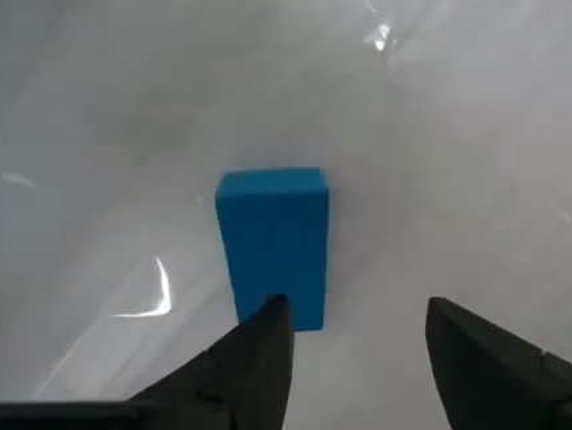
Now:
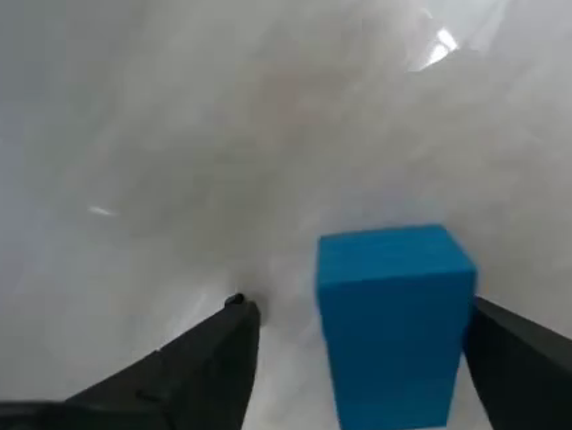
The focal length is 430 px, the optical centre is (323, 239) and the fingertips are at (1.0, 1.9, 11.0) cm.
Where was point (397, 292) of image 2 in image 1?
[279, 209]
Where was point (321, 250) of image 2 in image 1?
[222, 180]
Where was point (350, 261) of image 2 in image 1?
[244, 184]
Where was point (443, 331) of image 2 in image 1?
[311, 234]
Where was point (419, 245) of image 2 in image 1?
[296, 177]
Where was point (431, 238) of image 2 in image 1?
[307, 174]
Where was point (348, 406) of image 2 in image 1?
[242, 294]
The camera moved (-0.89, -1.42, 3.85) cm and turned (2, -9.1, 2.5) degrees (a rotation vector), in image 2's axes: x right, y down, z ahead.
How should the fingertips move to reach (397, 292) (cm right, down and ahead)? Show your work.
Match in image 1: (279, 209)
Lens distortion: small
Without the rotation = (279, 209) rotated by (-2, 9.1, -2.5) degrees = (347, 225)
Disparity in y = 225 - 292 = -67 px
Pixels from centre = 225 - 239 = -14 px
Depth = (focal length * move down - pixels from centre * move ahead) / disparity = (430 * (-1.42) - (-14) * 3.85) / (-67) = (-610.6 - (-53.9)) / (-67) = -556.7 / (-67) = 8.3 cm
Right of the camera = (x - centre x) * depth / focal length = (397 - 323) * 8.3 / 430 = 1.4 cm
Down from the camera = (y - centre y) * depth / focal length = (292 - 239) * 8.3 / 430 = 1.0 cm
Offset = (right, down, depth) - fingertips = (1.4, 1.0, 8.3) - (1.0, 1.9, 11.0) = (0.4, -0.9, -2.7) cm
Is that point where the fingertips would close? maybe
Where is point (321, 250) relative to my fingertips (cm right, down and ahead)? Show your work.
Match in image 1: (222, 180)
Lens distortion: small
Without the rotation = (222, 180) rotated by (-2, 9.1, -2.5) degrees = (290, 199)
Disparity in y = 199 - 250 = -51 px
Pixels from centre = 199 - 239 = -40 px
Depth = (focal length * move down - pixels from centre * move ahead) / disparity = (430 * (-1.42) - (-40) * 3.85) / (-51) = (-610.6 - (-154)) / (-51) = -456.6 / (-51) = 9.0 cm
Right of the camera = (x - centre x) * depth / focal length = (321 - 323) * 9.0 / 430 = 0.0 cm
Down from the camera = (y - centre y) * depth / focal length = (250 - 239) * 9.0 / 430 = 0.2 cm
Offset = (right, down, depth) - fingertips = (0.0, 0.2, 9.0) - (1.0, 1.9, 11.0) = (-1.0, -1.7, -2.0) cm
Is that point where the fingertips would close? no
